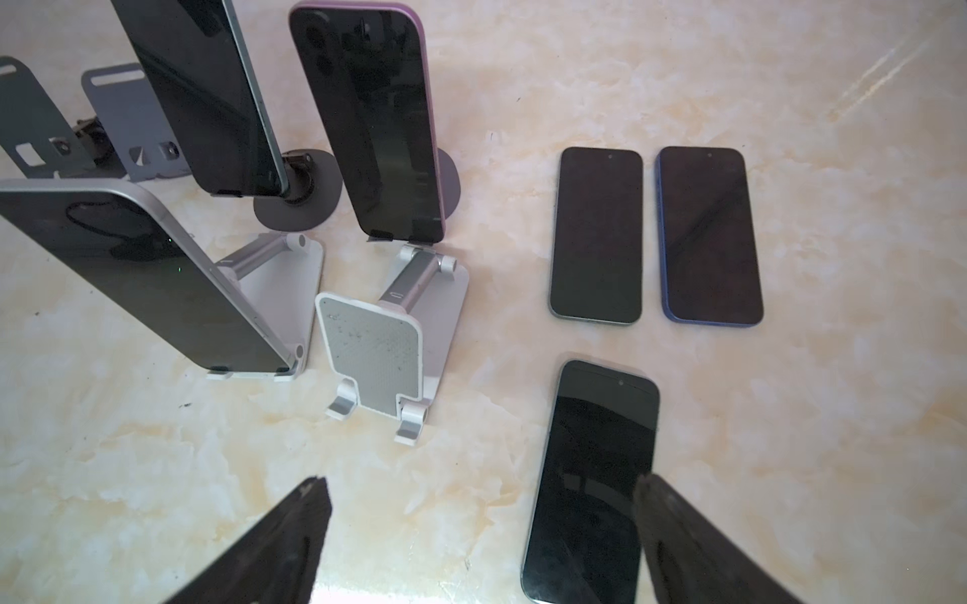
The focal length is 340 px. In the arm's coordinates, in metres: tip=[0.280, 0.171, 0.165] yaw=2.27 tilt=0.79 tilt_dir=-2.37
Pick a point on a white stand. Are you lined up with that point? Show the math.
White stand: pixel (388, 341)
Going straight down, the gripper lands at: (493, 452)
Offset right in the image ≈ -0.056 m
Offset up in the image ≈ 0.060 m
Image right, in the arm's axes = (cos(yaw), sin(yaw)) = (cos(2.27), sin(2.27)) = (-0.644, 0.765)
Image up, in the arm's axes = (-sin(yaw), cos(yaw)) = (-0.765, -0.644)
Move = offset right × image right + offset up × image up = -0.056 × (-0.644, 0.765) + 0.060 × (-0.765, -0.644) = (-0.010, -0.081) m
Target = tip + move = (0.280, 0.171) + (-0.010, -0.081) = (0.270, 0.090) m
Length of the move = √((-0.010)² + (-0.081)²) = 0.082 m
Lined up (within 0.02 m)? 0.082 ≥ 0.02, so no
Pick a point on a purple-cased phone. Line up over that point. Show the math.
Purple-cased phone: pixel (310, 47)
Going straight down, the gripper lands at: (493, 452)
Offset right in the image ≈ -0.089 m
Offset up in the image ≈ 0.197 m
Image right, in the arm's axes = (cos(yaw), sin(yaw)) = (cos(2.27), sin(2.27)) = (-0.644, 0.765)
Image up, in the arm's axes = (-sin(yaw), cos(yaw)) = (-0.765, -0.644)
Move = offset right × image right + offset up × image up = -0.089 × (-0.644, 0.765) + 0.197 × (-0.765, -0.644) = (-0.093, -0.195) m
Target = tip + move = (0.280, 0.171) + (-0.093, -0.195) = (0.187, -0.024) m
Length of the move = √((-0.093)² + (-0.195)²) = 0.216 m
Lined up before moving (within 0.02 m)? 0.216 ≥ 0.02, so no
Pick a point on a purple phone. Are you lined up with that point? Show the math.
Purple phone: pixel (360, 49)
Going straight down, the gripper lands at: (493, 452)
Offset right in the image ≈ -0.061 m
Offset up in the image ≈ 0.194 m
Image right, in the arm's axes = (cos(yaw), sin(yaw)) = (cos(2.27), sin(2.27)) = (-0.644, 0.765)
Image up, in the arm's axes = (-sin(yaw), cos(yaw)) = (-0.765, -0.644)
Move = offset right × image right + offset up × image up = -0.061 × (-0.644, 0.765) + 0.194 × (-0.765, -0.644) = (-0.109, -0.172) m
Target = tip + move = (0.280, 0.171) + (-0.109, -0.172) = (0.171, -0.001) m
Length of the move = √((-0.109)² + (-0.172)²) = 0.204 m
Lined up (within 0.02 m)? 0.204 ≥ 0.02, so no
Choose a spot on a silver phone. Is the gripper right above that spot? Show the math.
Silver phone: pixel (98, 223)
Going straight down, the gripper lands at: (493, 452)
Offset right in the image ≈ -0.166 m
Offset up in the image ≈ 0.098 m
Image right, in the arm's axes = (cos(yaw), sin(yaw)) = (cos(2.27), sin(2.27)) = (-0.644, 0.765)
Image up, in the arm's axes = (-sin(yaw), cos(yaw)) = (-0.765, -0.644)
Move = offset right × image right + offset up × image up = -0.166 × (-0.644, 0.765) + 0.098 × (-0.765, -0.644) = (0.032, -0.190) m
Target = tip + move = (0.280, 0.171) + (0.032, -0.190) = (0.312, -0.019) m
Length of the move = √(0.032² + (-0.190)²) = 0.193 m
Lined up (within 0.02 m)? 0.193 ≥ 0.02, so no
